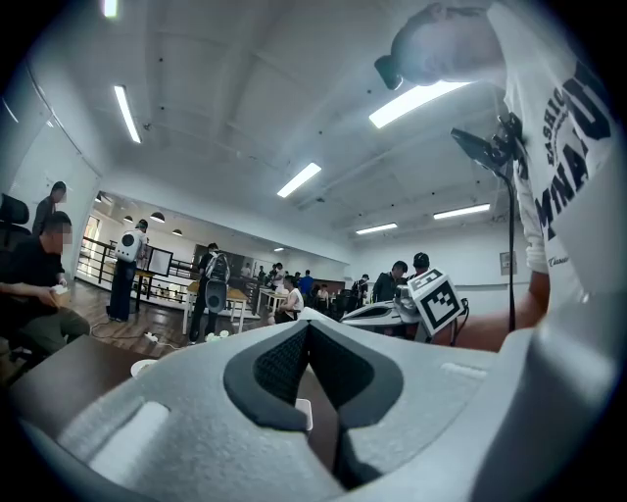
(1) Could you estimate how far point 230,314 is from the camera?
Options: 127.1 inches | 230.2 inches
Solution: 127.1 inches
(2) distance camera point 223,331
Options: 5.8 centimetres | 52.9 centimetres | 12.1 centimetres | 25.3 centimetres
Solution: 52.9 centimetres
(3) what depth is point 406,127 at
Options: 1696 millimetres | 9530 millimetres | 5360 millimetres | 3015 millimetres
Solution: 1696 millimetres
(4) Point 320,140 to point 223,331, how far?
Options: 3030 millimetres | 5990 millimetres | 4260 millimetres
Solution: 3030 millimetres
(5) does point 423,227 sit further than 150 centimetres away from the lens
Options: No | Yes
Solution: Yes
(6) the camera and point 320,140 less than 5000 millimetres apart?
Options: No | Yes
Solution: Yes
